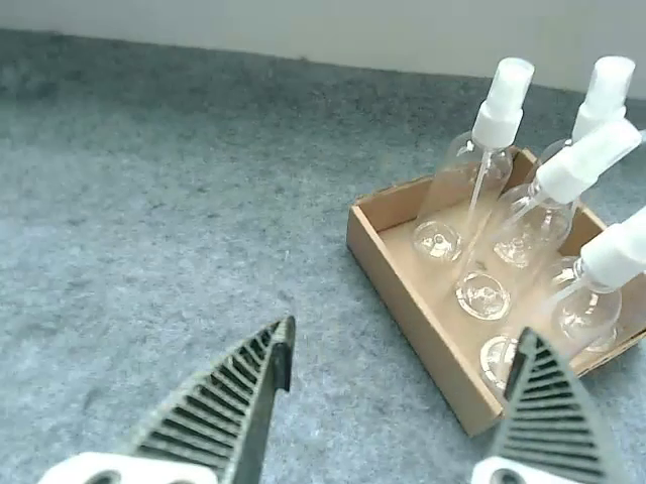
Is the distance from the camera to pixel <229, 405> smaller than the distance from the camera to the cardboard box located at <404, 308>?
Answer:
yes
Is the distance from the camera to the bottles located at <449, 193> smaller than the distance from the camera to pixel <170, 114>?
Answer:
yes
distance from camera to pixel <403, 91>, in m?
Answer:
0.455 meters
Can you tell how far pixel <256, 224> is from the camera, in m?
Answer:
0.338 meters
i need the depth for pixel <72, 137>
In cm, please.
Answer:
37.3 centimeters
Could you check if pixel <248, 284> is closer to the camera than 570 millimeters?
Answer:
yes
